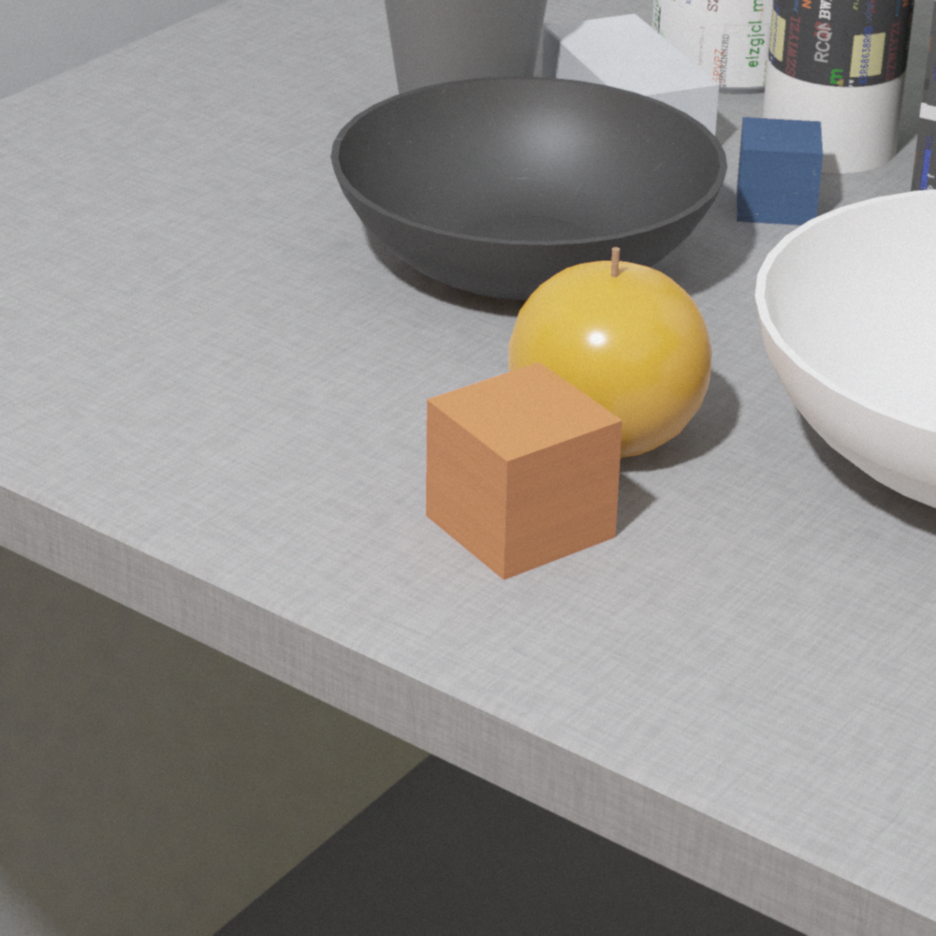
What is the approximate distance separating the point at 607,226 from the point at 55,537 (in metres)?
0.29

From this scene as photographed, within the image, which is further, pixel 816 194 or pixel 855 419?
pixel 816 194

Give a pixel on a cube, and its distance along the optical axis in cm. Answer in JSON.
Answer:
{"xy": [779, 170], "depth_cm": 99.7}

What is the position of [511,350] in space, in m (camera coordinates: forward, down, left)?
(0.838, -0.041, -0.015)

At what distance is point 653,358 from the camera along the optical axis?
812 mm

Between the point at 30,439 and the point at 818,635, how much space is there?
0.29 meters

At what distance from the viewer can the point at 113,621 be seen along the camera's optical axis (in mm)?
1484

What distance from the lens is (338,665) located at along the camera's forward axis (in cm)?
76.5

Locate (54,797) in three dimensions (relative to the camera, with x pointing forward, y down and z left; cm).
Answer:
(149.4, 20.3, 25.4)

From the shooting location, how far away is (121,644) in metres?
1.50

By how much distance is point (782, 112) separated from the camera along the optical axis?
1.05 meters

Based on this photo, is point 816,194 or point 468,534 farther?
point 816,194

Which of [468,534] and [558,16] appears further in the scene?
[558,16]

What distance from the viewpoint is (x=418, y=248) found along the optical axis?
2.984 feet

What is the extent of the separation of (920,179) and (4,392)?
39.7 cm

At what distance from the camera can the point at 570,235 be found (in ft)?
3.24

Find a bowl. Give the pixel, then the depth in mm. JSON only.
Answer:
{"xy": [525, 179], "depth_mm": 1016}

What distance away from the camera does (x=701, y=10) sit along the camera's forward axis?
1.10 meters

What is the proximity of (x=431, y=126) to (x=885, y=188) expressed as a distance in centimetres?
19.8
